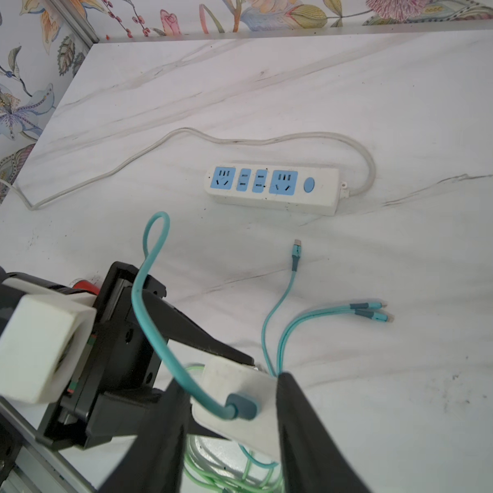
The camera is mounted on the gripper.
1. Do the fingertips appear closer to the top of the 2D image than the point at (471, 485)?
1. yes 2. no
1
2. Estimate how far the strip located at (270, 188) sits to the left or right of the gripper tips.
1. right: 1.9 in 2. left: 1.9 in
1
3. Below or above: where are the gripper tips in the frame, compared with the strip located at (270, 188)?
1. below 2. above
1
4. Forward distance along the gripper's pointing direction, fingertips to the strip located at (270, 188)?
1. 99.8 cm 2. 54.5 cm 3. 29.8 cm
3
